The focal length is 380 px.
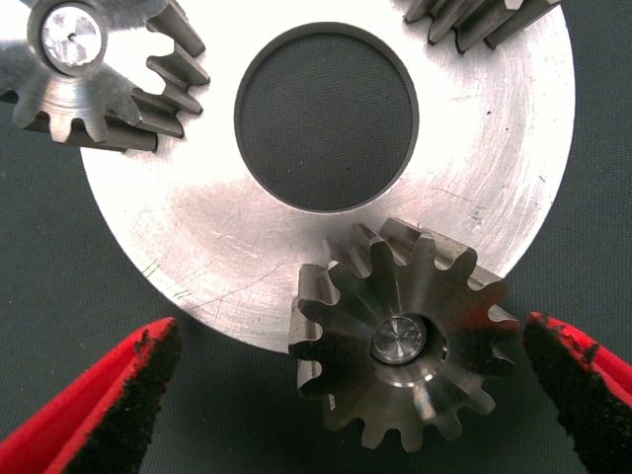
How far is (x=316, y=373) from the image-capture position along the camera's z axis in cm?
8.3

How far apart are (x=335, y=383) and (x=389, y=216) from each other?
1.94 inches

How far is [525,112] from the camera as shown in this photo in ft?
0.351

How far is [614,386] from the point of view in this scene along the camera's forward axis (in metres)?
0.070

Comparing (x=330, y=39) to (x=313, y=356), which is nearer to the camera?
(x=313, y=356)

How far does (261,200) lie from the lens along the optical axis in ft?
0.355

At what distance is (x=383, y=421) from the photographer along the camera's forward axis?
0.086 meters

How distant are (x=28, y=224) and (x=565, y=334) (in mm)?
147

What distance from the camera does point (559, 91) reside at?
10.7 cm

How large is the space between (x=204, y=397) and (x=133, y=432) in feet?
0.167

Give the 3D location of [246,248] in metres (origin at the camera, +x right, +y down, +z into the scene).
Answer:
(-0.022, 0.005, 0.110)

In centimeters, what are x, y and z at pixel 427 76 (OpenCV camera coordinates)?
(2.9, -4.3, 10.5)

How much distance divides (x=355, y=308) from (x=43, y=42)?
0.274 feet

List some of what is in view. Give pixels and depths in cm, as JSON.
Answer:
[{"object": "round silver plate", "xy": [197, 238], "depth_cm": 10.9}, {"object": "larger gear", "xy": [400, 346], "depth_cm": 8.7}]

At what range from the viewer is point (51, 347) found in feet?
0.387

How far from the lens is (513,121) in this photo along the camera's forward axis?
0.107 metres

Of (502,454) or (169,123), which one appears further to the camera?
(502,454)

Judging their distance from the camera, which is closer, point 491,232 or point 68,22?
point 68,22
